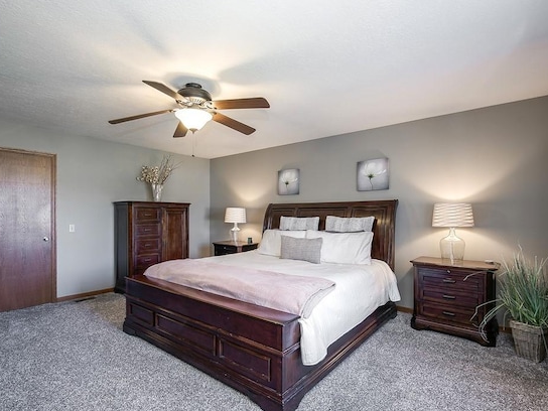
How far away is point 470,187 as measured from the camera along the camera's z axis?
3703 millimetres

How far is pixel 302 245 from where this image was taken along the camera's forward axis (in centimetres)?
384

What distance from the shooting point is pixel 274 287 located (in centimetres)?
242

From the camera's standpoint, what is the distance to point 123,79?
8.71ft

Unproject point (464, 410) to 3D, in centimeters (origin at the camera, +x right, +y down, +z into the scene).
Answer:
(126, 136, 209)

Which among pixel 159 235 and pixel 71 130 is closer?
pixel 71 130

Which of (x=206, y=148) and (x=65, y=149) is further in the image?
(x=206, y=148)

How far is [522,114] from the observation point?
3440mm

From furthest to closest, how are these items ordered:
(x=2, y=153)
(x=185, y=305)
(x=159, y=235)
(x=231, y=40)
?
1. (x=159, y=235)
2. (x=2, y=153)
3. (x=185, y=305)
4. (x=231, y=40)

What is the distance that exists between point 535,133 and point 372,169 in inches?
67.9

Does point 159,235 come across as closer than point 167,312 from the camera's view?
No

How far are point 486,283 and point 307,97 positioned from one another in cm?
259

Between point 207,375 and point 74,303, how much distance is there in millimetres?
2909

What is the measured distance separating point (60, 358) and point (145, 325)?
73cm

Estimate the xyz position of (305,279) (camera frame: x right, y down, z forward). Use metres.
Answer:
(0.27, 0.64, 2.63)

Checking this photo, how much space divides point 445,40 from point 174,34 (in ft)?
6.17

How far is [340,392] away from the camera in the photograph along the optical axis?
2245 mm

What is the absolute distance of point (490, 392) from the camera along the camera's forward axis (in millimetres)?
2307

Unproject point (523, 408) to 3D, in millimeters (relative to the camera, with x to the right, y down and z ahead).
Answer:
(1649, 1350, 2127)

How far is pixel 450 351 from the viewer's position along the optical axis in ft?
9.78

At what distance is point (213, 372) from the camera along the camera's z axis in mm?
2348

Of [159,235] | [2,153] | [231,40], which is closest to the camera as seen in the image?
[231,40]

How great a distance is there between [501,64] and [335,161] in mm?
2394
